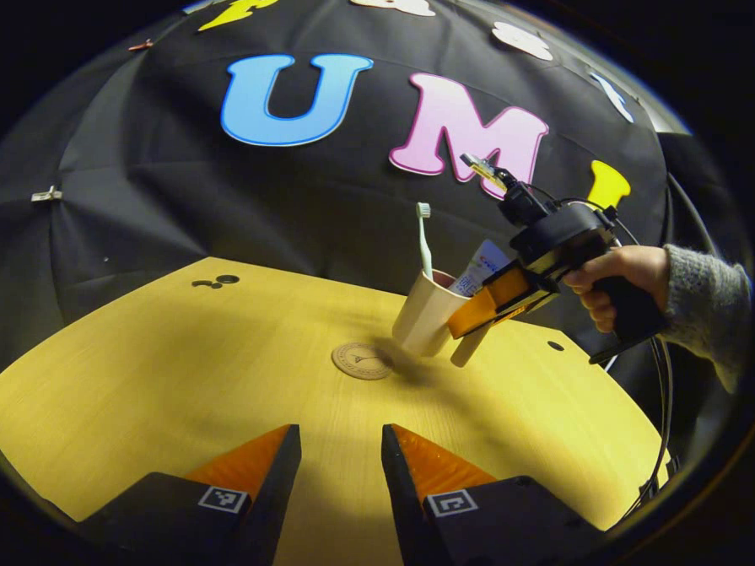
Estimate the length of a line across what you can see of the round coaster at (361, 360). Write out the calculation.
True span: about 9.1 cm
Opposite edges: (331, 353), (392, 368)
Apparent span = sqrt((392 - 331)^2 + (368 - 353)^2) = 63 px
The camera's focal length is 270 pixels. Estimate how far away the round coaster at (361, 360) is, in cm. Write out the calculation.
Distance = focal length * true span / apparent span = 270 * 9.1 / 63 = 39.0 cm
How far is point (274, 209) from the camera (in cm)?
56.6
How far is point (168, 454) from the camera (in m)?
0.164
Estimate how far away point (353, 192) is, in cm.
52.2
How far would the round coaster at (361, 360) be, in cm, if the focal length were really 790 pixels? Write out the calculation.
Distance = focal length * true span / apparent span = 790 * 9.1 / 63 = 114.1 cm
